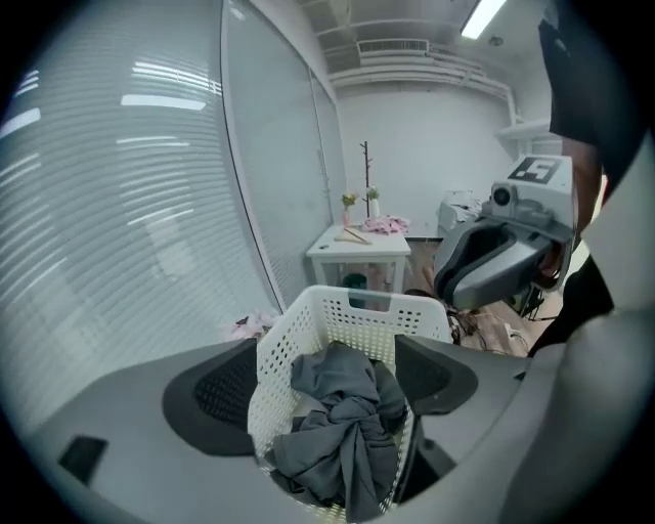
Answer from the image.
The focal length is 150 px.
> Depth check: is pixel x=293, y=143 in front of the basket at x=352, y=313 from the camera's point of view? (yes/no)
No
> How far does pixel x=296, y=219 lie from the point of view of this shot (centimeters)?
Roughly 87.2cm
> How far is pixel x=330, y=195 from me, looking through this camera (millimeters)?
Roughly 1471mm
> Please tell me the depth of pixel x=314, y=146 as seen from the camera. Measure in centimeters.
Roughly 107.1cm
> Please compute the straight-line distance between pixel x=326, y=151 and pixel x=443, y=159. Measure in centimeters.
Roughly 201.6cm
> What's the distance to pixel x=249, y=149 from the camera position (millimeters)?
Roughly 486mm
